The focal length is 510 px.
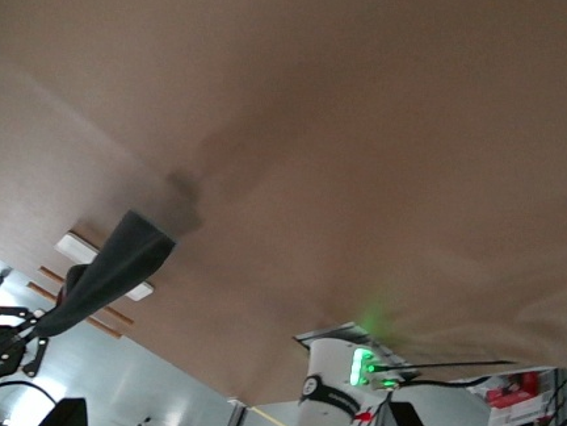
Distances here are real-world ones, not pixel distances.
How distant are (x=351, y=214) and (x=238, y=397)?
3.443ft

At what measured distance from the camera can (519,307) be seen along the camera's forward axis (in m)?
0.838

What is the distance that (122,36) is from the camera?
2.228ft

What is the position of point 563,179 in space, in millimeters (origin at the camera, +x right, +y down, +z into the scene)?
(343, -41, 624)

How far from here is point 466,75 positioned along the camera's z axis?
0.564m

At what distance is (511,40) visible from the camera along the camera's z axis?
1.707ft

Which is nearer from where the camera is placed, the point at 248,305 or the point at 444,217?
the point at 444,217

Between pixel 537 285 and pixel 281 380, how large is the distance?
0.816 meters

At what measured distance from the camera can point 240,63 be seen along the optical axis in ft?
2.134

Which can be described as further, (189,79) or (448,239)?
(448,239)

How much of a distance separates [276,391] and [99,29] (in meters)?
1.131

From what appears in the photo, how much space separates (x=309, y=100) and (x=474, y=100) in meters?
0.201

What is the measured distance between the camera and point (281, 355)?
128.0 centimetres

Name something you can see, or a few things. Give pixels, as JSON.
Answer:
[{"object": "rack", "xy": [93, 254]}]

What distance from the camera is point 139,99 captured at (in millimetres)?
758

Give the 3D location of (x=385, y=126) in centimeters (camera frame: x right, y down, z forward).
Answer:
(12.9, -10.9, 65.2)

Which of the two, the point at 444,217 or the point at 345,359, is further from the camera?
the point at 345,359

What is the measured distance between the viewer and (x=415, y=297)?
2.987 ft
